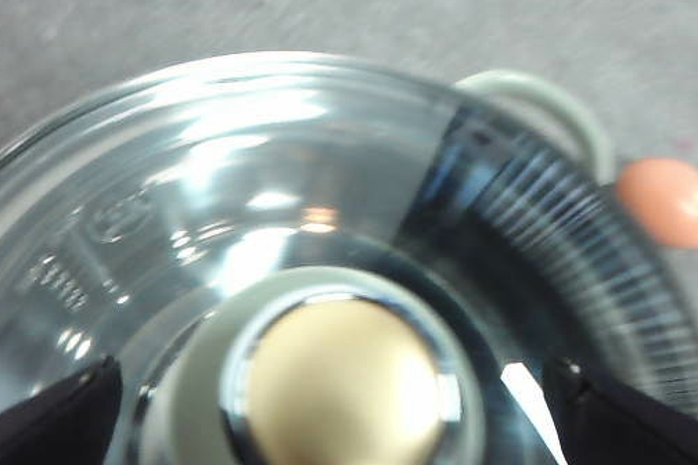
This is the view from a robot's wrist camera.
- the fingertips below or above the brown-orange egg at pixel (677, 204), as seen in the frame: Below.
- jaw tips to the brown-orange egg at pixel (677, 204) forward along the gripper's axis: 21.3 cm.
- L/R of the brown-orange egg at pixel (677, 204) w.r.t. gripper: Right.
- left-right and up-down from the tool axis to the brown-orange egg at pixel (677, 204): Right by 18.6 cm and down by 2.6 cm.
